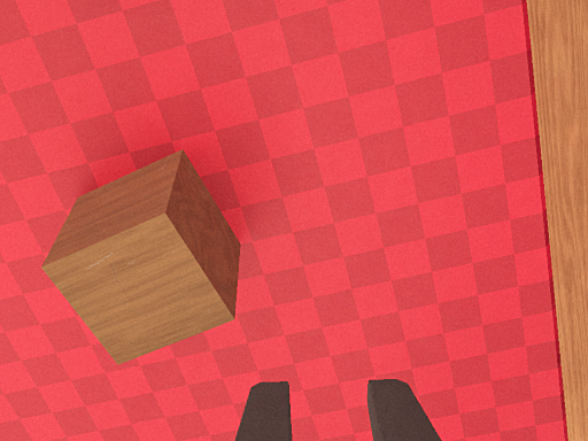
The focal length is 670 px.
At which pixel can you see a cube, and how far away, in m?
(147, 260), 0.189 m

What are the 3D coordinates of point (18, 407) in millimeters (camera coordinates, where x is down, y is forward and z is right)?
(75, 273, -111)

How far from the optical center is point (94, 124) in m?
0.21

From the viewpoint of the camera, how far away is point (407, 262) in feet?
0.79

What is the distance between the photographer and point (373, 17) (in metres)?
0.20

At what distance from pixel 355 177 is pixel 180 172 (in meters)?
0.06

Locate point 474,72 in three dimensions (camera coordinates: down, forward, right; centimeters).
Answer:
(-4.5, 20.5, 5.5)

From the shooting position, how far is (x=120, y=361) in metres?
0.21

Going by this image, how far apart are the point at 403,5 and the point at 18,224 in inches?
5.74

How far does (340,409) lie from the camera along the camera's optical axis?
0.28m

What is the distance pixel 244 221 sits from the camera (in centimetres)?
23.0

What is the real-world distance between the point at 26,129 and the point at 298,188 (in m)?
0.09

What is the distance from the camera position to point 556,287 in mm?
1093

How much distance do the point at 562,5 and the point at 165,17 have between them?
2.614 feet

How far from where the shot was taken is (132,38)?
196 mm
